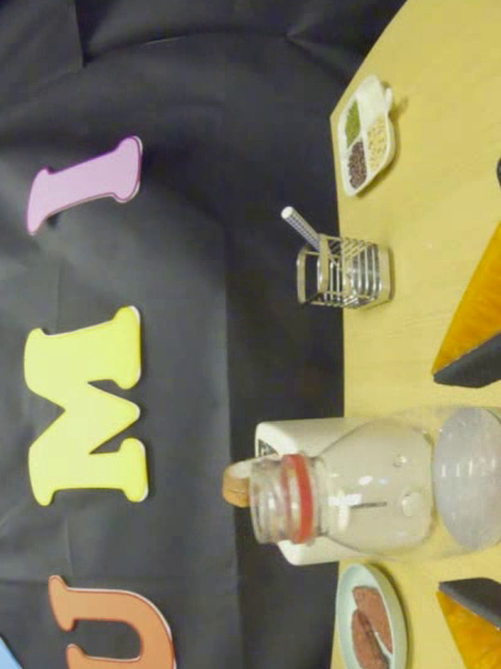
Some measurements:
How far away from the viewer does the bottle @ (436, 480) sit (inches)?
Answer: 4.1 in
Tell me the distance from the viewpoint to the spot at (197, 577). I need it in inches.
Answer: 24.8 in
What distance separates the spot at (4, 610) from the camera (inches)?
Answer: 24.8 in
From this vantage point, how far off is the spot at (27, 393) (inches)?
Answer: 26.7 in
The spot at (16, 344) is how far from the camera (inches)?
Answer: 27.1 in
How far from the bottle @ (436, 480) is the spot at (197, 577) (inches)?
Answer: 26.7 in
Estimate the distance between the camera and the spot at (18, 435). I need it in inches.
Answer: 26.4 in
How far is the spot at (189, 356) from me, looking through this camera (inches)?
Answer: 26.1 in
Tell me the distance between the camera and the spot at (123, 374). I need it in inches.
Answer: 26.3 in
